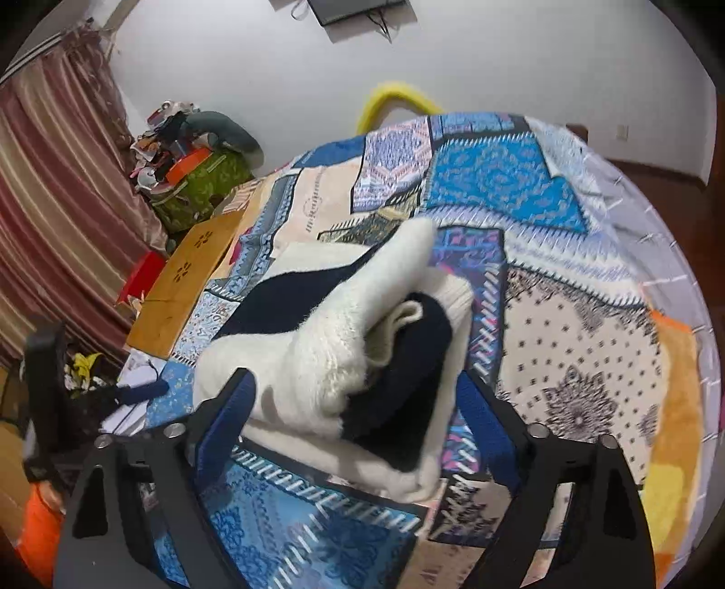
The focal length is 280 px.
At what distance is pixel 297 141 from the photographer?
55.88 inches

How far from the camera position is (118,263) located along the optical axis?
4.049ft

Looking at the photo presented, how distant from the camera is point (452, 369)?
0.626 feet

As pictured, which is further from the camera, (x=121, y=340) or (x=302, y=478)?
(x=121, y=340)

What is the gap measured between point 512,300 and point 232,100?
5.767ft

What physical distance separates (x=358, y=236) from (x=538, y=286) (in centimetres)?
29.5

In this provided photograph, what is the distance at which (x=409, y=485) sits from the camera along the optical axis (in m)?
0.148

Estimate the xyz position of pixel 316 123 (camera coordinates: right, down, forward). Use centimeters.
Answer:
(-20.5, -96.9, 130.1)

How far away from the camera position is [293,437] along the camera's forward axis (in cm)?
19.2

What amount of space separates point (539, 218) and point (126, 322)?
1842 millimetres

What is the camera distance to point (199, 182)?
4.156ft

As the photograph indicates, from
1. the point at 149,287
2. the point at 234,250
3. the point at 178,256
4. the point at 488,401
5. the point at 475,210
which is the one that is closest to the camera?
the point at 488,401

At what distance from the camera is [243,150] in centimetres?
145.3

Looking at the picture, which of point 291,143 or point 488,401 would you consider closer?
point 488,401

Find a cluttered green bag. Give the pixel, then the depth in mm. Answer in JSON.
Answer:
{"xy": [200, 186], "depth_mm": 1276}

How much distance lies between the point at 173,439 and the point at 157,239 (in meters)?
1.946

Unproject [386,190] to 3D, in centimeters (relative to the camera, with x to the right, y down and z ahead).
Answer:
(6.3, -21.6, 52.1)

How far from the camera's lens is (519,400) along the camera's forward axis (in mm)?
197
